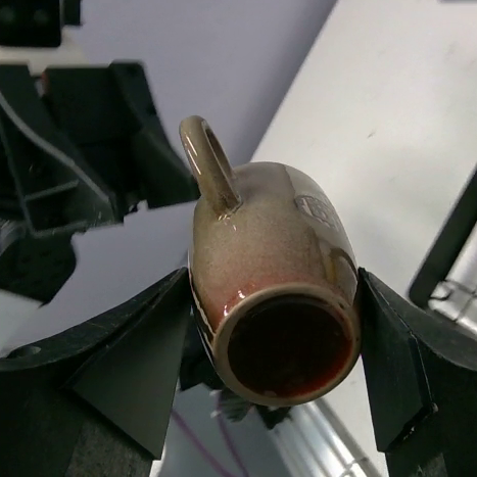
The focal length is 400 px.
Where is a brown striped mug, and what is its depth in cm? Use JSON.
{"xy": [273, 263], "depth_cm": 11.0}
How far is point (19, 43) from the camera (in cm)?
24.7
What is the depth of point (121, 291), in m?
0.78
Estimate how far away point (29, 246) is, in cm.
32.3
